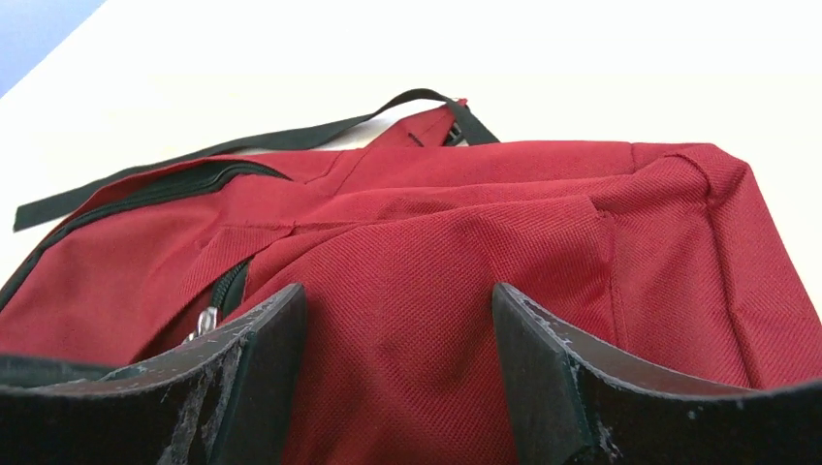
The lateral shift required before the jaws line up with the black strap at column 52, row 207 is 0.294m left.
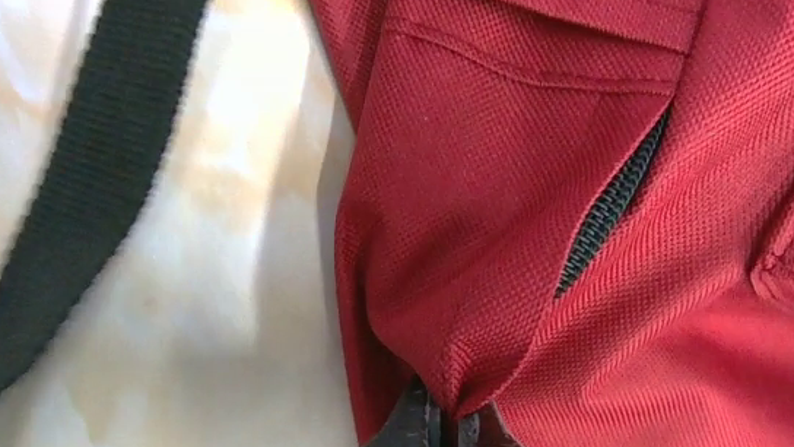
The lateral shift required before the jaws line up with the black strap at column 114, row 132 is 0.062m left.
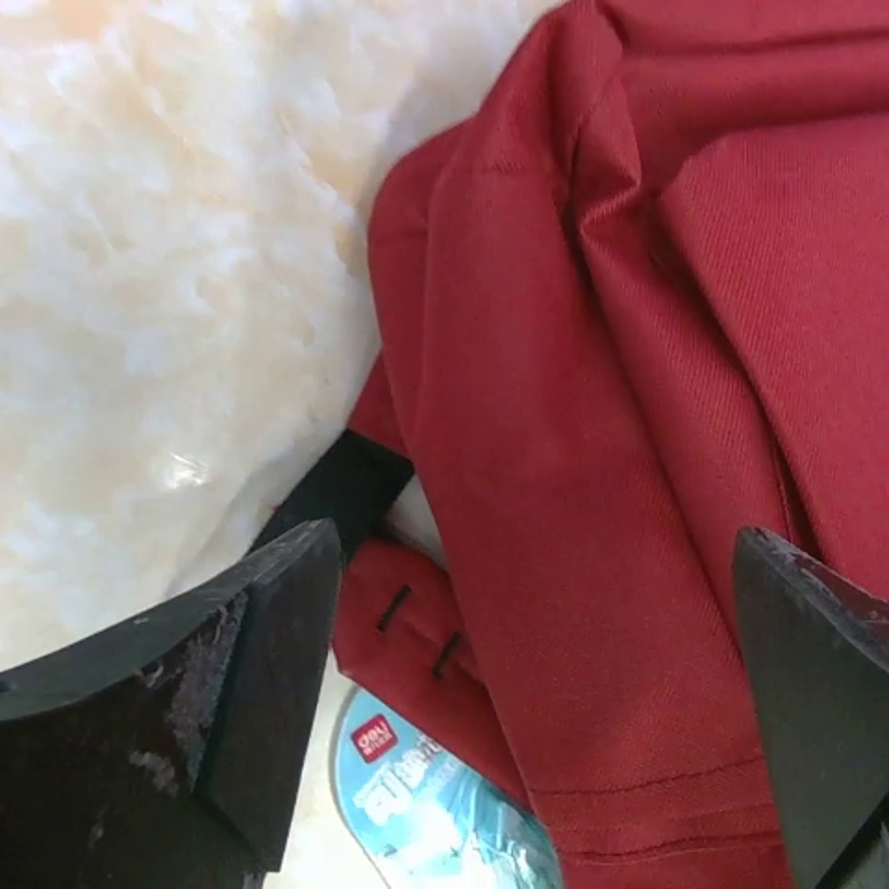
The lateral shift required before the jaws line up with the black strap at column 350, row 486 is 0.053m left.
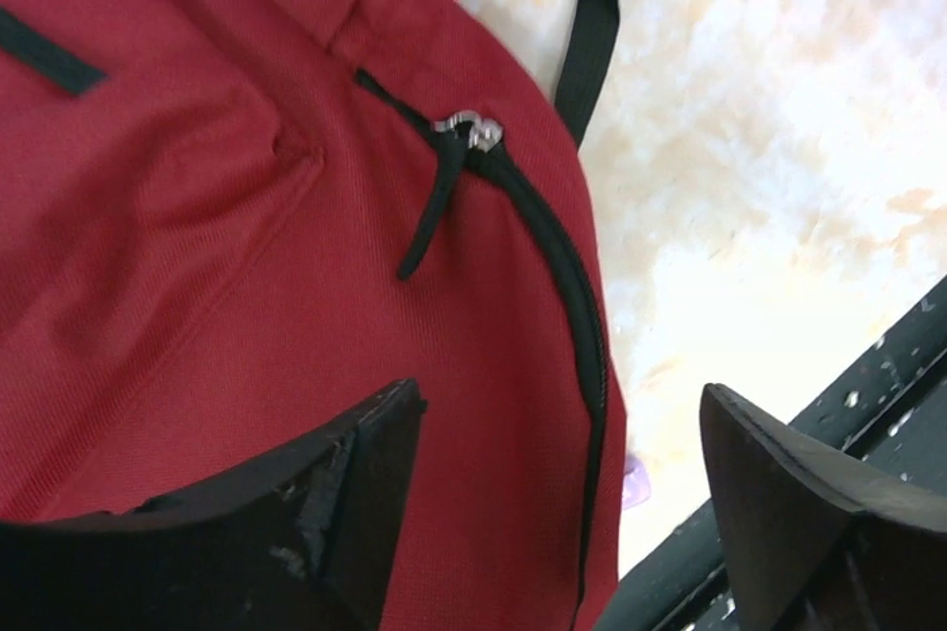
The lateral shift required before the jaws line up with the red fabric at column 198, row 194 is 0.109m left.
